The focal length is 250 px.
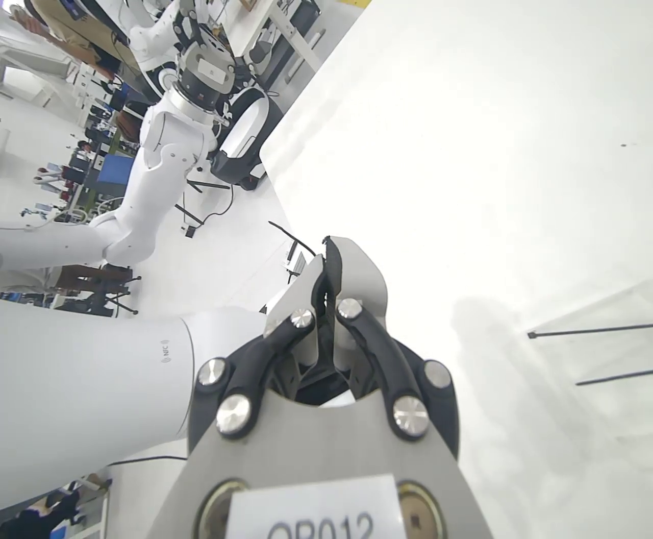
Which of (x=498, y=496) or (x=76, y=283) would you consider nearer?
(x=498, y=496)

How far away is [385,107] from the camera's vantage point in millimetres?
393

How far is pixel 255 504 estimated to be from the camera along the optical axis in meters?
0.044

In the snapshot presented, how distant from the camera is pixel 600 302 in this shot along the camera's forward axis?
197 millimetres

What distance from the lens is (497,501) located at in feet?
0.666

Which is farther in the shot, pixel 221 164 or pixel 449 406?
pixel 221 164

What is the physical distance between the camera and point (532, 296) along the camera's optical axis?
0.737 ft

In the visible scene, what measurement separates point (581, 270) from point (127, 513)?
12.451ft

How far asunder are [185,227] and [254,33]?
2239 mm

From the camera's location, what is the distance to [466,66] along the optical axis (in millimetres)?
322

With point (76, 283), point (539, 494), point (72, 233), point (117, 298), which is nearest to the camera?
point (539, 494)

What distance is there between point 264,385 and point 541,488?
279 millimetres

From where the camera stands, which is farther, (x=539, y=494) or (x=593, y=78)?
(x=593, y=78)

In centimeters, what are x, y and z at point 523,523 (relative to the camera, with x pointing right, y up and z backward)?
(16.1, -22.5, -19.0)

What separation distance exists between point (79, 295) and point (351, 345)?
4.577m

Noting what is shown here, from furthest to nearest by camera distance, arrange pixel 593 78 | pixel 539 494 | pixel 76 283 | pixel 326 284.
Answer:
1. pixel 76 283
2. pixel 593 78
3. pixel 539 494
4. pixel 326 284

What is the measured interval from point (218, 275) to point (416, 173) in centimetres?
207.7

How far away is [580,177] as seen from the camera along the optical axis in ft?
0.733

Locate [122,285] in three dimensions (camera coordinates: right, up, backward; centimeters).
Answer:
(-318.9, -43.1, -343.1)

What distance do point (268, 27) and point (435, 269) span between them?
315.4 centimetres

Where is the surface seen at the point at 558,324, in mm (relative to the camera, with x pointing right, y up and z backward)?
(206, -62, -210)

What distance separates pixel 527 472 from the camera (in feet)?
0.647

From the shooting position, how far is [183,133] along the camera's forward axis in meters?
0.412
